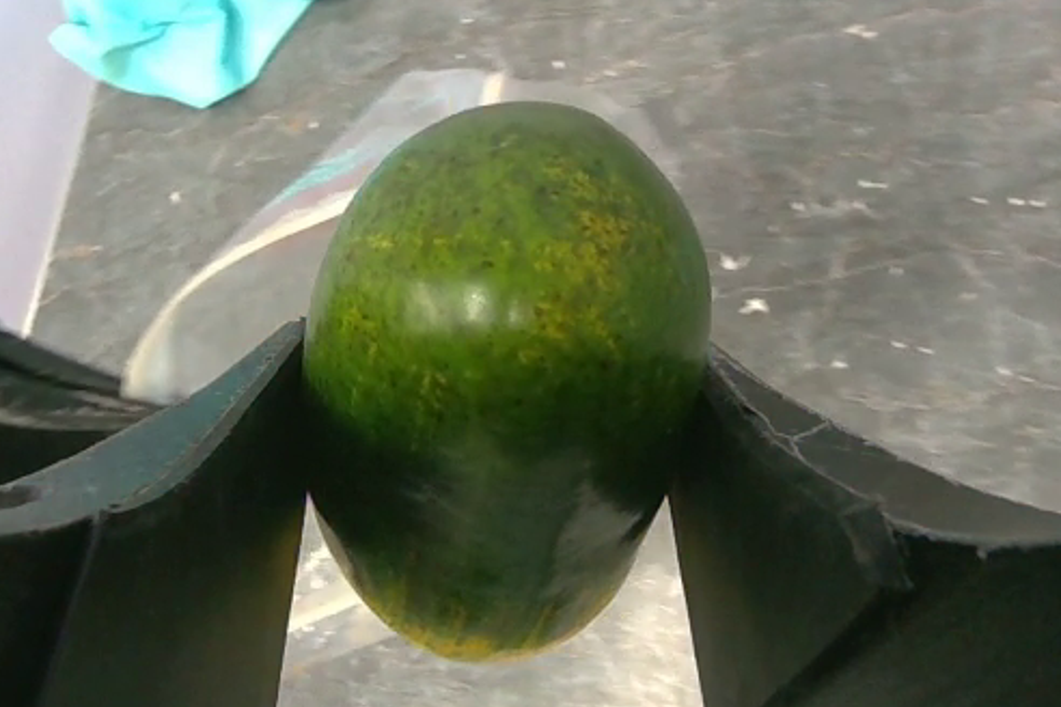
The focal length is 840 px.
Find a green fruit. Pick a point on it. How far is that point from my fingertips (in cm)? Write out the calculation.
Where the fingertips would meet: pixel (489, 333), depth ≈ 14.9 cm
Green fruit: pixel (512, 305), depth ≈ 9.8 cm
Forward = object depth - fingertip depth = 9.8 - 14.9 = -5.1 cm
Right of the fingertips ≈ 0.3 cm
Down from the fingertips ≈ -0.9 cm
Straight-line distance = sqrt(forward^2 + right^2 + down^2) = sqrt((-5.1)^2 + 0.3^2 + (-0.9)^2) = 5.2 cm
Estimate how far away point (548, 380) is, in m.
0.098
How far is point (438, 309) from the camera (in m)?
0.099
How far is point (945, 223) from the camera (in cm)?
36.5
